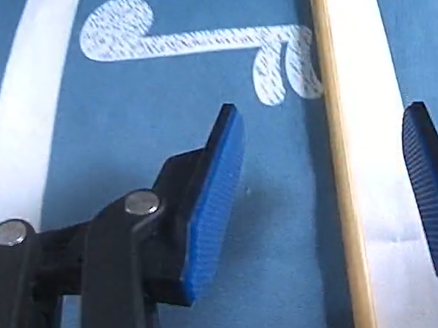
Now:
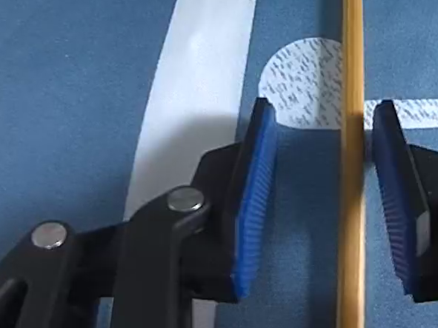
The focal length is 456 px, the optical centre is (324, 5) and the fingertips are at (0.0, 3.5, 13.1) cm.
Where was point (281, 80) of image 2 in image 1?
[95, 29]
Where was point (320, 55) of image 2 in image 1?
[124, 9]
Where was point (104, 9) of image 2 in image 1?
out of view
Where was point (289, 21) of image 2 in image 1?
out of view
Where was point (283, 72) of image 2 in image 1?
[97, 24]
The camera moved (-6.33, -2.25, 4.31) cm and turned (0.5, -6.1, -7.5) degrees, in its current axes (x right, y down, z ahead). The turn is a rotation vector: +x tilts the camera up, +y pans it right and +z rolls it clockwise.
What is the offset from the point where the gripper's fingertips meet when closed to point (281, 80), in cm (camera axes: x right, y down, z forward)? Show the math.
In image 1: (95, 29)
Lens distortion: too large to triangulate
Estimated depth ≈ 13.8 cm
Right of the camera = (x - centre x) * depth / focal length = (281 - 324) * 13.8 / 456 = -1.3 cm
Down from the camera = (y - centre y) * depth / focal length = (80 - 5) * 13.8 / 456 = 2.3 cm
Offset = (right, down, depth) - fingertips = (-1.3, 2.3, 13.8) - (0.0, 3.5, 13.1) = (-1.3, -1.2, 0.7) cm
Would the fingertips close on that exact spot? maybe
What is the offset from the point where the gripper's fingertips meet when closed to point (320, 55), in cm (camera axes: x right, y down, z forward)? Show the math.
In image 1: (124, 9)
Lens distortion: too large to triangulate
Estimated depth ≈ 14.5 cm
Right of the camera = (x - centre x) * depth / focal length = (320 - 324) * 14.5 / 456 = -0.1 cm
Down from the camera = (y - centre y) * depth / focal length = (55 - 5) * 14.5 / 456 = 1.6 cm
Offset = (right, down, depth) - fingertips = (-0.1, 1.6, 14.5) - (0.0, 3.5, 13.1) = (-0.1, -1.9, 1.4) cm
Would the fingertips close on that exact spot? no
